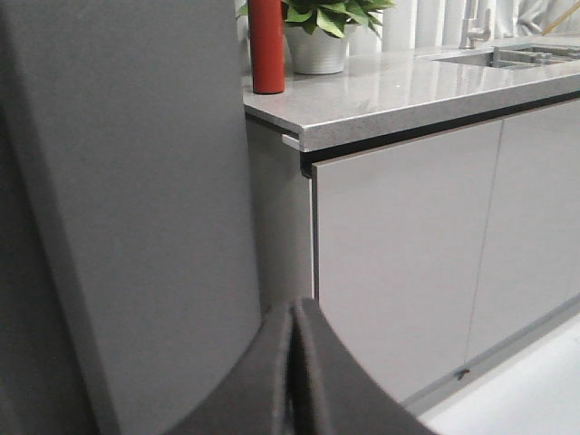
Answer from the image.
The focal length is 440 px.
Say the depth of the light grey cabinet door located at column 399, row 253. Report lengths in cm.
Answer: It's about 92.3 cm away.
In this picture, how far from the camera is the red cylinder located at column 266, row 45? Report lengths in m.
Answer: Roughly 0.910 m.
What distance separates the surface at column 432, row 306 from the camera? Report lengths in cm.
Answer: Its depth is about 106.8 cm.
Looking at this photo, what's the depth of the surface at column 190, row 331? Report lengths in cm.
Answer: Approximately 66.4 cm.
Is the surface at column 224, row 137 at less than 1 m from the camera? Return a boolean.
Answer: True
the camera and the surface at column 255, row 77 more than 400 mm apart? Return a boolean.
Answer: True
